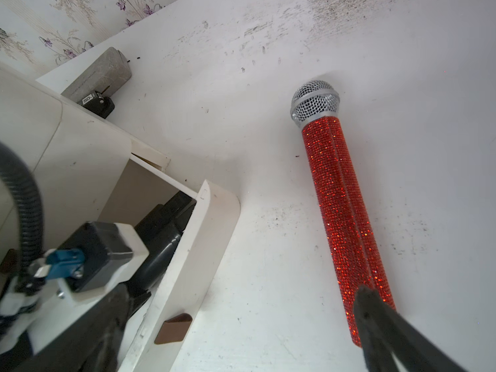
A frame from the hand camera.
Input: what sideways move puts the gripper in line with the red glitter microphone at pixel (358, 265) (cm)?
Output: 9.9 centimeters to the right
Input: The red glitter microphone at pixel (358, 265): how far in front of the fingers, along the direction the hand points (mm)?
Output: ~71 millimeters
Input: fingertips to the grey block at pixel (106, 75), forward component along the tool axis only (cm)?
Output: ~37.3 centimeters
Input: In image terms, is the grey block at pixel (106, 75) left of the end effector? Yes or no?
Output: yes
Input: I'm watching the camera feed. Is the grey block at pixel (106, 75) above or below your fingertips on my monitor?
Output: above
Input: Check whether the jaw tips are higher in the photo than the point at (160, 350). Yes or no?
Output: yes
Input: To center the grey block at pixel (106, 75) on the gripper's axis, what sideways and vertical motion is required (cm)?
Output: 24.4 centimeters to the left and 5.3 centimeters up
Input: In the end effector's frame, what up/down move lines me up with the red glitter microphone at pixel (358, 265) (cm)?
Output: 5.9 centimeters down
